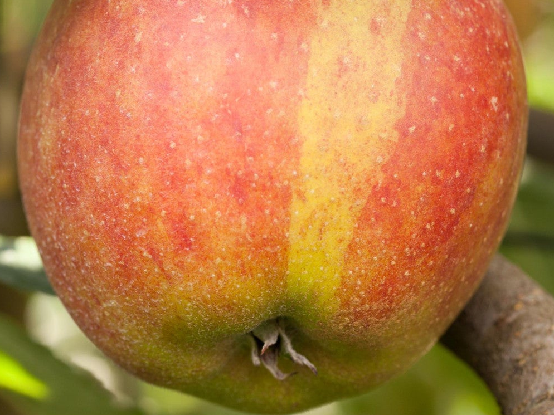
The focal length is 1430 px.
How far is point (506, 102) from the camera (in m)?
0.209
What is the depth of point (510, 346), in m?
0.225
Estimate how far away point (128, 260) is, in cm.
20.0
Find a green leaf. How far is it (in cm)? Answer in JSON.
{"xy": [25, 366], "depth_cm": 25.8}
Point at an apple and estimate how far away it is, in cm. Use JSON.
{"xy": [271, 149], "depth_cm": 19.4}
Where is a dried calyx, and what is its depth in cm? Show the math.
Pixel: (273, 348)
Edge pixels: (256, 328), (315, 374)
Size in pixels = √((315 − 256)² + (374 − 328)²) = 75 px
Actual size ≈ 1.1 cm
Depth = focal length × actual size / size in pixels = 1430 × 1.1 / 75 = 21.0 cm
